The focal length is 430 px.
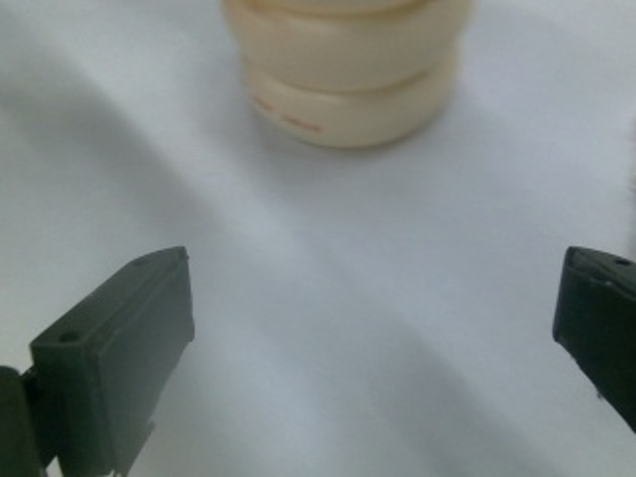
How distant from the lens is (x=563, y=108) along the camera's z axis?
19.8cm

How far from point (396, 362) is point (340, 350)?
2.0cm

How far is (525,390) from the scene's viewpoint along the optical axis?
0.14m

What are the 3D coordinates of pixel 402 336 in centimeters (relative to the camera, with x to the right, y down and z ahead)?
(3.0, 3.5, 15.2)

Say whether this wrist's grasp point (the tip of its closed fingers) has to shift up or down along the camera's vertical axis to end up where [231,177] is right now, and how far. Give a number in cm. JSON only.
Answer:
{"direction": "up", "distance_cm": 3.3}

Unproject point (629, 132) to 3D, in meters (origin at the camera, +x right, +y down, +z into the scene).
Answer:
(0.140, -0.048, 0.188)

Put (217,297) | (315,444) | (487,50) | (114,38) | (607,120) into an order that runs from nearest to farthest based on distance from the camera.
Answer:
(315,444), (217,297), (607,120), (487,50), (114,38)

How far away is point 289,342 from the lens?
155mm

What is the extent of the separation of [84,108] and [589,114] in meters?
0.25

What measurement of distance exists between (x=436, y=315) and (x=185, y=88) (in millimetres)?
171

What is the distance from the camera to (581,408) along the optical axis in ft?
0.44

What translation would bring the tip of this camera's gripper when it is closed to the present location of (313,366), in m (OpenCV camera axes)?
(-0.015, 0.038, 0.038)

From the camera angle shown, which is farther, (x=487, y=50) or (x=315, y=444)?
(x=487, y=50)

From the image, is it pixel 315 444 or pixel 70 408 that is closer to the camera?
pixel 70 408

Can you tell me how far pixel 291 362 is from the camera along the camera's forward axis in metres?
0.15

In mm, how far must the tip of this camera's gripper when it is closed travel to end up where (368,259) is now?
57

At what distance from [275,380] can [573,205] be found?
0.447 ft

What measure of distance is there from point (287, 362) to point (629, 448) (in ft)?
0.36

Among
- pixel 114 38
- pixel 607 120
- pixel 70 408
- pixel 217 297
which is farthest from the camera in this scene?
pixel 114 38

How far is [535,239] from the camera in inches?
6.53

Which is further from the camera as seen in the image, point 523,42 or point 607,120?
point 523,42

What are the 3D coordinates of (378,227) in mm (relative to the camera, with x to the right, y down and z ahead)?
(25, -4, 175)

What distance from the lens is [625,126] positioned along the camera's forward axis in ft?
0.62

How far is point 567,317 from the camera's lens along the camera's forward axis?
3.40 inches

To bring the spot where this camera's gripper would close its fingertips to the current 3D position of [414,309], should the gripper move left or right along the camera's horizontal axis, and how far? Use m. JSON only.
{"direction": "right", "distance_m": 0.022}

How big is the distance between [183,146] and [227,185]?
3.4 cm

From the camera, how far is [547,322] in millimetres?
149
